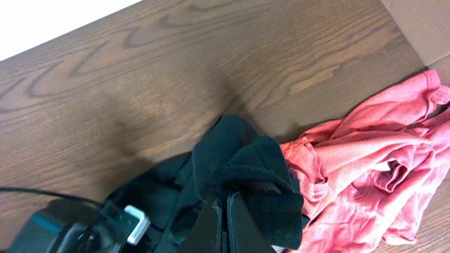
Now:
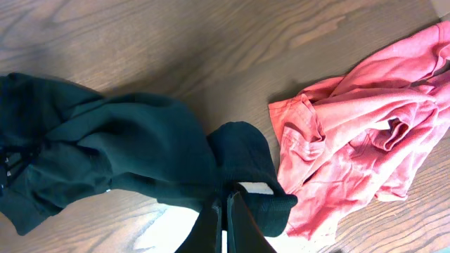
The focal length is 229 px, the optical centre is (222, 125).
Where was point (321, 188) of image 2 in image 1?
[328, 230]
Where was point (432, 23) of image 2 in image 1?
[420, 71]
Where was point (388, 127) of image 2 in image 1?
[388, 168]
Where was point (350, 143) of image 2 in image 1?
[353, 183]
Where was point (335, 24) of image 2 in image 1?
[331, 72]
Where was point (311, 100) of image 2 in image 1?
[312, 142]
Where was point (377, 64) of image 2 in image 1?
[373, 108]
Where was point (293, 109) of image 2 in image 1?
[296, 151]
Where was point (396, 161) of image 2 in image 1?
[400, 203]
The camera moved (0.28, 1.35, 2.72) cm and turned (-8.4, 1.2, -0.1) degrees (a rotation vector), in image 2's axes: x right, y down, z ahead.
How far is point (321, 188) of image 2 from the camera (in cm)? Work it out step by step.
Same point in image 1: (328, 230)
Lens distortion: small
Corrected for the turn = (328, 230) rotated by (8.4, -1.2, 0.1) degrees = (317, 191)
Shift in x = 317 - 321 = -4 px, too small to triangulate
Depth: about 41.0 cm
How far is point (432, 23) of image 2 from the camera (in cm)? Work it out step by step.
Same point in image 1: (420, 71)
Lens distortion: small
Corrected for the turn = (420, 71) rotated by (8.4, -1.2, 0.1) degrees = (421, 36)
Shift in y = 36 - 23 = 13 px
Pixels from centre = 36 - 125 = -89 px
Depth = (focal length * move down - pixels from centre * move ahead) / shift = (229 * 1.35 - (-89) * 2.72) / 13 = (309.15 - (-242.08)) / 13 = 551.23 / 13 = 42.4 cm
